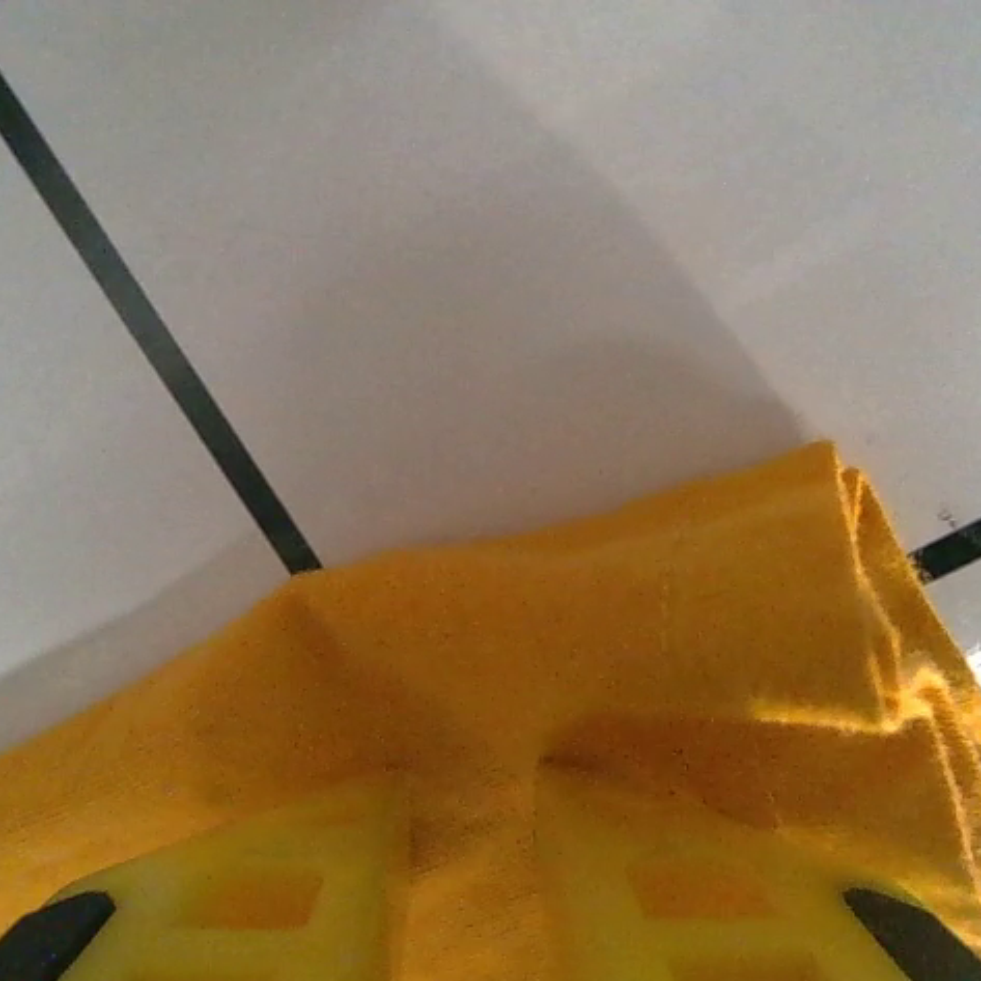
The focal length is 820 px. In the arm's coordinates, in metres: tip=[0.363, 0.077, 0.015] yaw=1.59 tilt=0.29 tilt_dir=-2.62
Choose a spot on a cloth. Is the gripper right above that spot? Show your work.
Cloth: pixel (731, 641)
Where the gripper would land: (473, 809)
Error right in the picture ≈ 0.025 m
Error up in the picture ≈ 0.024 m
Picture right, in the arm's axes = (cos(yaw), sin(yaw)) = (cos(1.59), sin(1.59)) = (-0.019, 1.000)
Picture up, in the arm's axes = (-sin(yaw), cos(yaw)) = (-1.000, -0.019)
Move = error right × picture right + error up × picture up = 0.025 × (-0.019, 1.000) + 0.024 × (-1.000, -0.019) = (-0.024, 0.025) m
Goal = tip + move = (0.363, 0.077) + (-0.024, 0.025) = (0.339, 0.102) m
Distance to move = √((-0.024)² + 0.025²) = 0.035 m
Lined up (within 0.02 m)? 0.035 ≥ 0.02, so no
